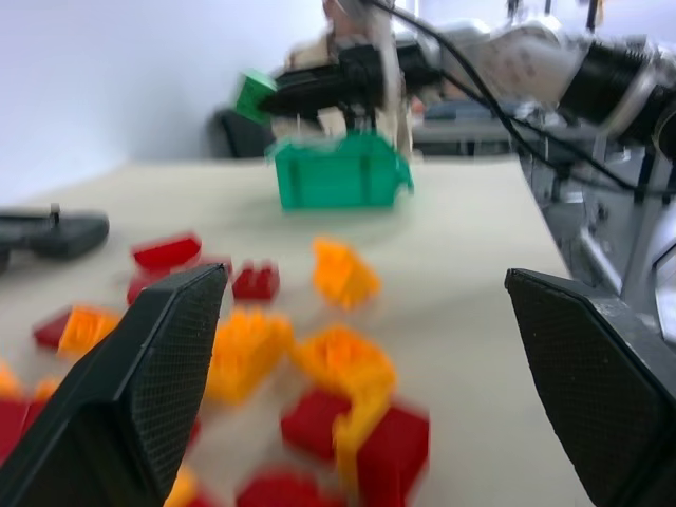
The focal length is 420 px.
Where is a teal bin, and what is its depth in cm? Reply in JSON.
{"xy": [353, 171], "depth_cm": 51.5}
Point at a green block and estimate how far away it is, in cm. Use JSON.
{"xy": [257, 85], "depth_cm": 33.9}
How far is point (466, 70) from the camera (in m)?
0.34
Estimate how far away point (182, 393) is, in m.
0.07
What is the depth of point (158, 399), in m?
0.07
